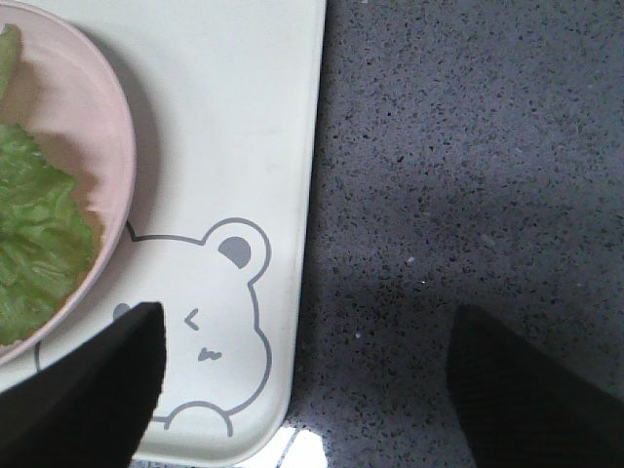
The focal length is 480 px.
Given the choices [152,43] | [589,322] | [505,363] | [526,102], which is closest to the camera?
[505,363]

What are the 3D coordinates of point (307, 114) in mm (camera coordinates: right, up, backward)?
(-2, 53, -246)

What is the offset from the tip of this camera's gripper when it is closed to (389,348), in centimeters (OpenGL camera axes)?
(3.5, -2.9, -9.9)

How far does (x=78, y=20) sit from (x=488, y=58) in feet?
0.741

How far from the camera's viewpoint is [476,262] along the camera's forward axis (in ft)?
0.732

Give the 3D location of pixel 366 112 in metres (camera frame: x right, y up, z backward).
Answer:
(0.028, 0.054, -0.248)

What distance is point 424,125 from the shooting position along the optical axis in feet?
0.797

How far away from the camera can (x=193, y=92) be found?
0.259 m

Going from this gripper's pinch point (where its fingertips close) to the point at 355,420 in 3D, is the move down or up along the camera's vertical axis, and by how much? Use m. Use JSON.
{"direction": "down", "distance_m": 0.059}

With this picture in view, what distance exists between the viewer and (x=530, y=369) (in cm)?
8.8

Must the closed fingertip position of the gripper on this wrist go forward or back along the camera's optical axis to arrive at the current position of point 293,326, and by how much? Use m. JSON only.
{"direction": "forward", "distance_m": 0.095}

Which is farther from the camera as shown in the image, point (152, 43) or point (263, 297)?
point (152, 43)

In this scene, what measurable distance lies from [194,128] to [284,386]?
0.137 meters

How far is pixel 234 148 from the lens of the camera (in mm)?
248

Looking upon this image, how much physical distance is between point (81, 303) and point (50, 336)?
2.0cm

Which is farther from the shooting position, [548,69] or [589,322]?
[548,69]

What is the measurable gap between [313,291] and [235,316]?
3.9cm

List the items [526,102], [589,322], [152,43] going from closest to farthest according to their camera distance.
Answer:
[589,322]
[526,102]
[152,43]

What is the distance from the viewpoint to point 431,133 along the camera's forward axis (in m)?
0.241

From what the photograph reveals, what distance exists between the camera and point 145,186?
0.815 feet

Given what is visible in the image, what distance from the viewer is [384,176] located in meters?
0.239

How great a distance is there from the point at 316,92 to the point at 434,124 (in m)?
0.061

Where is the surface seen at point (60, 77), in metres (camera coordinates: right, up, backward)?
(-0.134, 0.076, -0.262)

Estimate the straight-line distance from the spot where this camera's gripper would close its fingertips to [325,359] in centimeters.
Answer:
10.6

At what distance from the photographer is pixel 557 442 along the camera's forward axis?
0.074 metres

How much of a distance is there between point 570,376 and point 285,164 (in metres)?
0.176

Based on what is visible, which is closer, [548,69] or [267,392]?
[267,392]
